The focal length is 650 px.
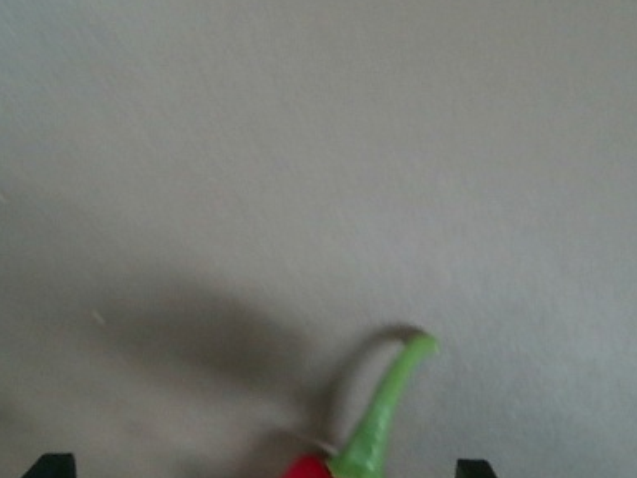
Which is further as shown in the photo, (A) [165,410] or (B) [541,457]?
(B) [541,457]

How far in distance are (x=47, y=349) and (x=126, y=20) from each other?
0.313 feet

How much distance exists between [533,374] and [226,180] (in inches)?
4.66

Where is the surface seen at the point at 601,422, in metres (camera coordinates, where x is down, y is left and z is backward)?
(0.063, -0.097, -0.219)

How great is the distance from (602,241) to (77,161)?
16.6 centimetres

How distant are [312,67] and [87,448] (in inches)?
5.13

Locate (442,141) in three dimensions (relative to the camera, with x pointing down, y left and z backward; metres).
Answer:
(-0.030, -0.038, -0.198)

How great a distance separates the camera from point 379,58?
192 millimetres

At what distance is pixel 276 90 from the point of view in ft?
0.615

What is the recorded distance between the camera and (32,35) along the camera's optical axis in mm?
173

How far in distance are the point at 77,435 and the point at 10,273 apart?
5.1 cm

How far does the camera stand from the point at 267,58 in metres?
0.186

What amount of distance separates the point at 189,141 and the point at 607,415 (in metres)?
0.166

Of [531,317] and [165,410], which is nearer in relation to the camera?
[165,410]

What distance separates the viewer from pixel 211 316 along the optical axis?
0.190 metres

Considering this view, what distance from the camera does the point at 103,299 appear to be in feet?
0.602

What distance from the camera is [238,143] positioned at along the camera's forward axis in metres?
0.187

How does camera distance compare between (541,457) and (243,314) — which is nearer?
(243,314)

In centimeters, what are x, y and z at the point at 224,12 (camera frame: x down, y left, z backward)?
(-6.4, 2.7, -18.3)

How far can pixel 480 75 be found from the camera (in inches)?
7.82

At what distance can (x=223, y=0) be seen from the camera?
182 millimetres
